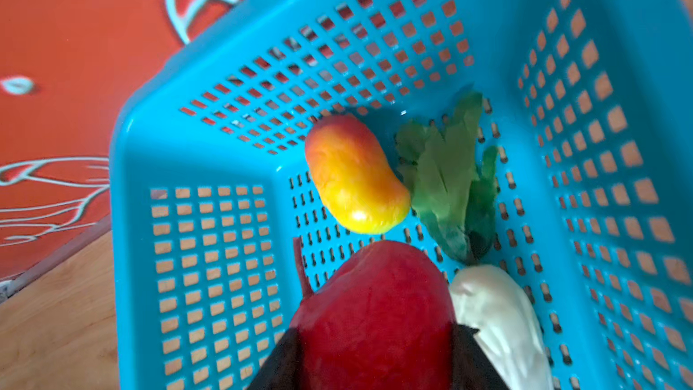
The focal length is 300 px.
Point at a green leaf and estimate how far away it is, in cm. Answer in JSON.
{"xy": [450, 174], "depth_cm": 17.4}
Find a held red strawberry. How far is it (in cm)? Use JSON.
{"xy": [372, 281], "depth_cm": 9.2}
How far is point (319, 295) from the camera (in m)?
0.099
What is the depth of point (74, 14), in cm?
17.0
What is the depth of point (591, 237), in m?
0.138
